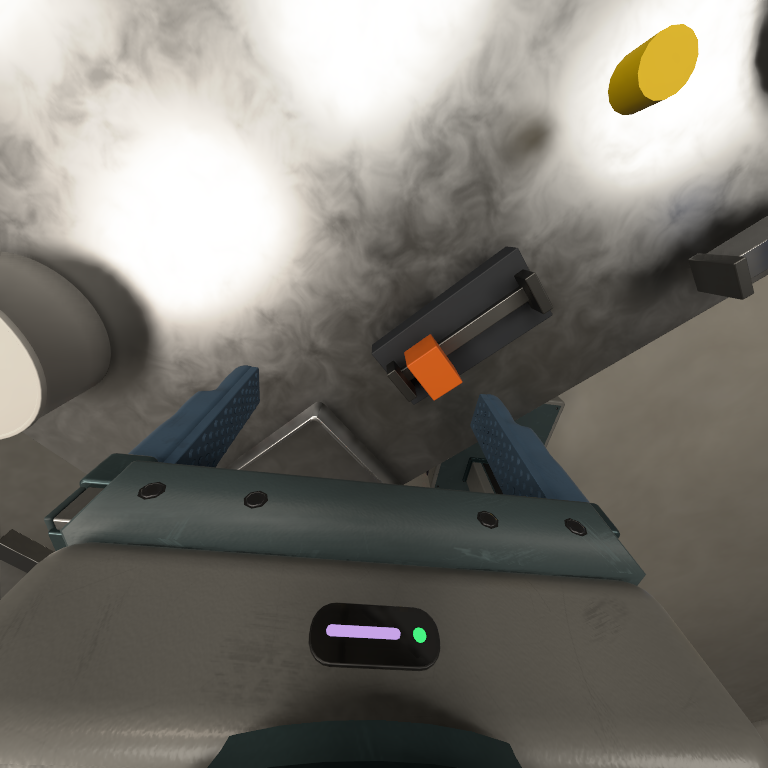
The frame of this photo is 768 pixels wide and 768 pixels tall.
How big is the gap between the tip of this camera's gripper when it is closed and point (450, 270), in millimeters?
417

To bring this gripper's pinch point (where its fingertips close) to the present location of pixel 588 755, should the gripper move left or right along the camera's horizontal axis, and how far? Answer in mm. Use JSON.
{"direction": "right", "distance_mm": 32}

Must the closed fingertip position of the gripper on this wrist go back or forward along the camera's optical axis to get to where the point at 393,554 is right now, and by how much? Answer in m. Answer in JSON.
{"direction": "back", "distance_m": 0.104}

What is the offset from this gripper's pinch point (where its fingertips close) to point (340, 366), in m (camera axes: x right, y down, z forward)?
(-0.073, -0.039, 0.422)

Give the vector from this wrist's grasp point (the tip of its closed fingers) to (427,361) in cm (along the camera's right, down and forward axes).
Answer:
(6.7, -3.8, 27.5)

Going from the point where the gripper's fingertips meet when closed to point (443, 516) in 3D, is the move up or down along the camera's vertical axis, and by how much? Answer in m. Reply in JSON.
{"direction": "down", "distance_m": 0.022}

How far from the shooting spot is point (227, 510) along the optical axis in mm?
63

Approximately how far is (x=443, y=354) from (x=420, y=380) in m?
0.049

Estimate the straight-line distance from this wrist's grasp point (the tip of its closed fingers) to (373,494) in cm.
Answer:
9.3

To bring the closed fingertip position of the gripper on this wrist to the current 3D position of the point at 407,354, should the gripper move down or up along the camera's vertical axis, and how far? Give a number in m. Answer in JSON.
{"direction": "up", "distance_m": 0.051}

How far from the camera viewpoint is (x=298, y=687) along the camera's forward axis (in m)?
0.040

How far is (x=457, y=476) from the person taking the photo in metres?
1.381

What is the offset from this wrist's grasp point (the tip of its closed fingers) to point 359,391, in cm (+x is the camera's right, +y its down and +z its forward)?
(-4.0, 0.7, 44.5)

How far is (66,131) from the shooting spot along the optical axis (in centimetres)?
42.9

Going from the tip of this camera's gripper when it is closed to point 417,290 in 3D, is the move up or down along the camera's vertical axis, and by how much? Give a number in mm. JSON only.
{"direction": "up", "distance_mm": 163}

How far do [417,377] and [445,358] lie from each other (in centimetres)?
4.7

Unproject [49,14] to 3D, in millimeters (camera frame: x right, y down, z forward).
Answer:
(-401, -443, 381)

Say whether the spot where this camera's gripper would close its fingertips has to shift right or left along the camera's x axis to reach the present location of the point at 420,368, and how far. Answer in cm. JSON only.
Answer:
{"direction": "right", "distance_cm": 5.8}

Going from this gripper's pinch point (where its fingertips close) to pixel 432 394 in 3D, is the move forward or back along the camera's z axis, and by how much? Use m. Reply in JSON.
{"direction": "forward", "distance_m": 0.298}

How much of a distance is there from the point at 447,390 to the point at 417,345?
81mm
